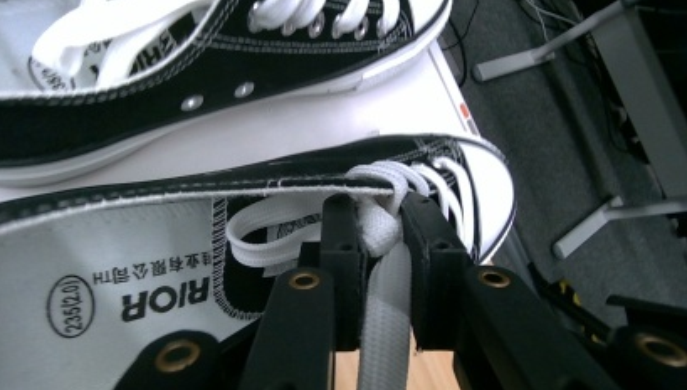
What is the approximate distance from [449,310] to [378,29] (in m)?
0.156

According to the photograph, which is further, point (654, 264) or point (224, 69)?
point (654, 264)

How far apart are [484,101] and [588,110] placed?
0.656 meters

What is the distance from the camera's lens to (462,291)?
71 millimetres

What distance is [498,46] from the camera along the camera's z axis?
154.5cm

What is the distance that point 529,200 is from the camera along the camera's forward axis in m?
1.455

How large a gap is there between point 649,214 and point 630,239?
323 millimetres

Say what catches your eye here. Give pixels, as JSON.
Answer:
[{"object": "white lace", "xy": [382, 271]}]

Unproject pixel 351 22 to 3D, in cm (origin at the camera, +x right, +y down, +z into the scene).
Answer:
(0.4, -8.0, 16.9)

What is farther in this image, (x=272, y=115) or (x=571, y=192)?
(x=571, y=192)

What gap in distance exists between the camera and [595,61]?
5.588 feet

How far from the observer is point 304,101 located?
0.206m

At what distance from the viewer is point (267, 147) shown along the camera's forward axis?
0.639 feet

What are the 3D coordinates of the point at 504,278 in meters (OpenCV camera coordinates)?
(0.031, 0.016, 0.070)

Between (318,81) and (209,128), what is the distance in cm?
6.0

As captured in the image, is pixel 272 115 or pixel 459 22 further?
pixel 459 22

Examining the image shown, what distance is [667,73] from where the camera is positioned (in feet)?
4.233

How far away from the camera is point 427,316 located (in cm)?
7.6
